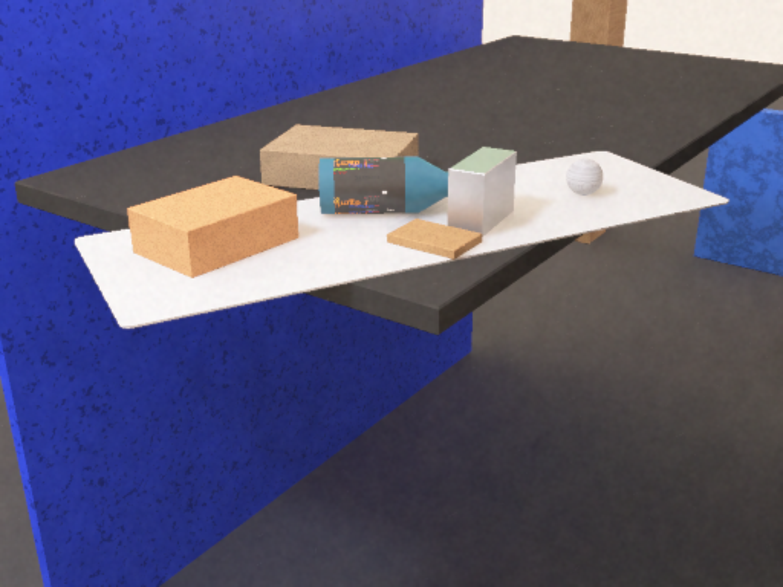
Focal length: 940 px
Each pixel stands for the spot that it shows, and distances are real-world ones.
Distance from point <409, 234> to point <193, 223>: 21 centimeters
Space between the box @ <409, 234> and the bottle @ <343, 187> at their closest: 2 centimeters
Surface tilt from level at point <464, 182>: 90°
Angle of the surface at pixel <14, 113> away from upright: 0°
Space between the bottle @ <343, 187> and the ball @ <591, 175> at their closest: 13 centimeters
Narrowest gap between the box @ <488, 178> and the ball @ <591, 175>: 8 centimeters
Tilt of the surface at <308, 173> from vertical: 0°
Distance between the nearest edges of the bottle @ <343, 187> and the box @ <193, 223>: 5 centimeters
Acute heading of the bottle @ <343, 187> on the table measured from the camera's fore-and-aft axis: 89°
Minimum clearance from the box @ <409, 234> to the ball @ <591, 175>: 17 centimeters
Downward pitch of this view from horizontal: 25°
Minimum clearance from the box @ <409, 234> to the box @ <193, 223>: 9 centimeters
